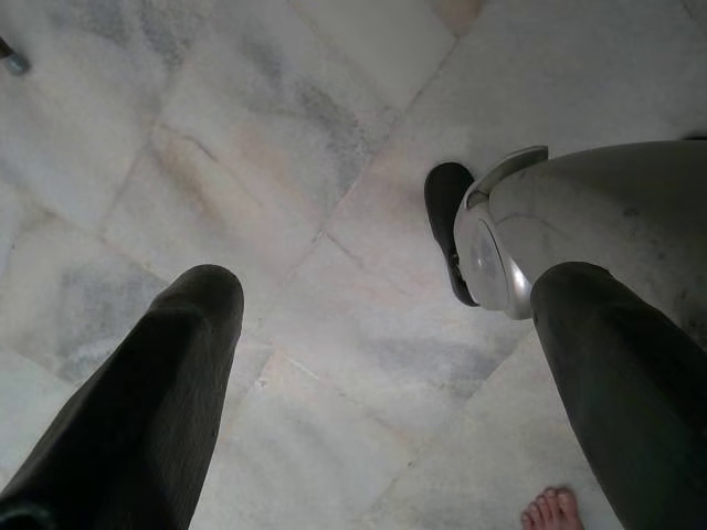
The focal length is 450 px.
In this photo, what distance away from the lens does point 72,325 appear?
639 millimetres

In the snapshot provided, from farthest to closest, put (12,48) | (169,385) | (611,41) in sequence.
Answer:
(12,48) > (611,41) > (169,385)

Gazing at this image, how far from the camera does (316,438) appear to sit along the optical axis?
642 mm

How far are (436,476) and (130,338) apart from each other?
65.7 centimetres

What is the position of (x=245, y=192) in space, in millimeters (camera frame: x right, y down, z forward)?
(-144, -92, 575)

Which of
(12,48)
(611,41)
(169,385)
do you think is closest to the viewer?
(169,385)

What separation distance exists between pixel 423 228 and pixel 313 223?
142mm

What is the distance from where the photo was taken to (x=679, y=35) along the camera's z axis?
0.489m

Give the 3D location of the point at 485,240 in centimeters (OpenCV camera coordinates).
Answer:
(8.1, -1.5, 27.9)

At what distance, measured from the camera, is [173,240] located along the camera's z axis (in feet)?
1.959

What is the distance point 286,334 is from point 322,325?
52 millimetres

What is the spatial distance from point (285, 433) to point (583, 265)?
0.622 m

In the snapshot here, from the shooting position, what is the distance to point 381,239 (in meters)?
0.573

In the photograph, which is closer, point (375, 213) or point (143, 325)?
point (143, 325)

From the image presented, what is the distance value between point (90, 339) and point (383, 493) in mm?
484

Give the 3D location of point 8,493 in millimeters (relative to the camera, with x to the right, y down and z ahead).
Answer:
(-39, 26, 49)

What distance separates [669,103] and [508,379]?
15.13 inches

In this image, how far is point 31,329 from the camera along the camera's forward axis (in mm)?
648

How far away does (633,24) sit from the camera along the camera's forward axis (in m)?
0.491

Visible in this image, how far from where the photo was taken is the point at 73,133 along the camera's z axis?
57.5 centimetres

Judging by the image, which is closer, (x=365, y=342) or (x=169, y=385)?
(x=169, y=385)

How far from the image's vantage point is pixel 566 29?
1.634 feet

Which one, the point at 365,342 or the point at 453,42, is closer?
the point at 453,42
